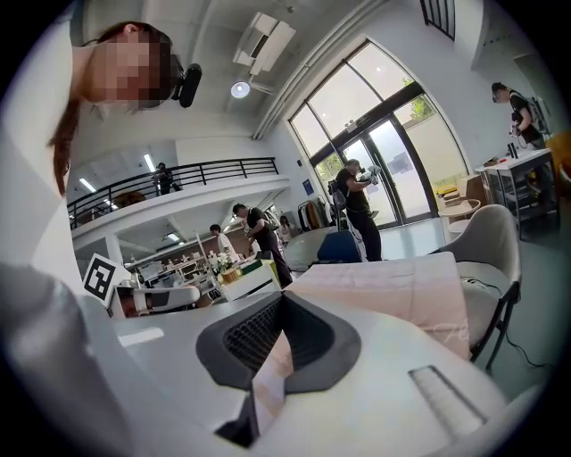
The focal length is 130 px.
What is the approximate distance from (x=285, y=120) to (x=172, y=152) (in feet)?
13.697

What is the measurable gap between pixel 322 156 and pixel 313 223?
2011 mm

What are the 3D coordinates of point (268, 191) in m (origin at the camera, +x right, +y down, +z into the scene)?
(-0.519, -1.148, 4.334)

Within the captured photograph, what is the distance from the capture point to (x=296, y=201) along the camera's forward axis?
4.668 metres

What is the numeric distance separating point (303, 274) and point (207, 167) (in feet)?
13.812

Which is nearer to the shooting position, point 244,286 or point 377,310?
point 377,310

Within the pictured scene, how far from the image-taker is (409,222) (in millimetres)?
2488

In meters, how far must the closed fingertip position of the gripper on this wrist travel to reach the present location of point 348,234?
1.130

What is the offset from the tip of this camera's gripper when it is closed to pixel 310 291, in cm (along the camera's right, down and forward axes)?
(11.8, 23.4, 45.0)

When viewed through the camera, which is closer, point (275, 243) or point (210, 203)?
point (275, 243)

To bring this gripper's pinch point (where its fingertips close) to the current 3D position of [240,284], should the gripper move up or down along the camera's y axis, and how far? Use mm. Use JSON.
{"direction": "down", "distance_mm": 327}

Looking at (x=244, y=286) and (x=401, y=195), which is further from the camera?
(x=401, y=195)

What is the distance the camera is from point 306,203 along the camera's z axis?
156.66 inches

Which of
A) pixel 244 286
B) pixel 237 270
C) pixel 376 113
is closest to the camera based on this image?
pixel 244 286

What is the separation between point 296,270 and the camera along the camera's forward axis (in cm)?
343.2

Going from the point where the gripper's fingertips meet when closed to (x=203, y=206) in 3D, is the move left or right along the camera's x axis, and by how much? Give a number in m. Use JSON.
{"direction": "left", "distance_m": 2.150}

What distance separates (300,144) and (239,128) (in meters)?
2.463

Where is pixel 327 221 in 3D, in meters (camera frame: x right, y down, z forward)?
(1.128, -0.120, 3.442)

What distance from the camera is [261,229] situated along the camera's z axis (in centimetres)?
218.9

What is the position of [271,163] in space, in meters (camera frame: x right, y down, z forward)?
(-0.492, -2.346, 4.779)

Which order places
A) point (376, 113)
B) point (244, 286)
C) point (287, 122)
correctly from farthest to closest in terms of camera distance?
point (287, 122) > point (376, 113) > point (244, 286)

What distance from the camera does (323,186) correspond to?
4.032 m

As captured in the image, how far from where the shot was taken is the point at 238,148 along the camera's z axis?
4288 millimetres

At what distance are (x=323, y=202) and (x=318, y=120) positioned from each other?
246.7cm

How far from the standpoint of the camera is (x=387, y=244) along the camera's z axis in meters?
2.419

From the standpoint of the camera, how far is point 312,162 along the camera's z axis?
398.1 cm

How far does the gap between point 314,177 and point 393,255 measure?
2978 millimetres
